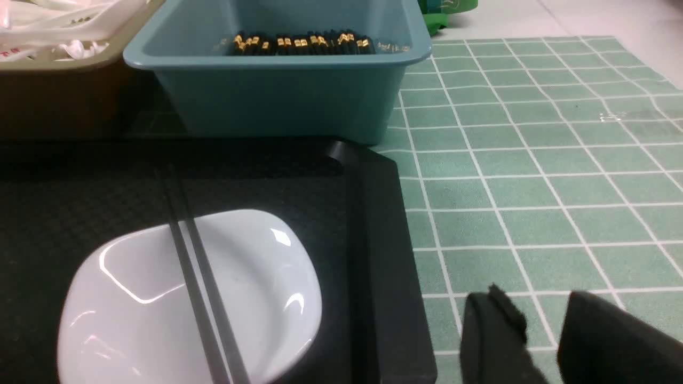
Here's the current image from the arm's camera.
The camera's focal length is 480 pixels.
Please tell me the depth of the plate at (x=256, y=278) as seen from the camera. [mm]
roughly 272 mm
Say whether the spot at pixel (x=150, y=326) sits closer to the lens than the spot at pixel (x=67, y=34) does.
yes
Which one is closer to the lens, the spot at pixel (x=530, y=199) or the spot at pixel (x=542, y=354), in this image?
the spot at pixel (x=542, y=354)
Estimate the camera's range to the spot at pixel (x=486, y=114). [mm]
roughly 435 mm
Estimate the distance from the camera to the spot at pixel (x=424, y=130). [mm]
roughly 416 mm
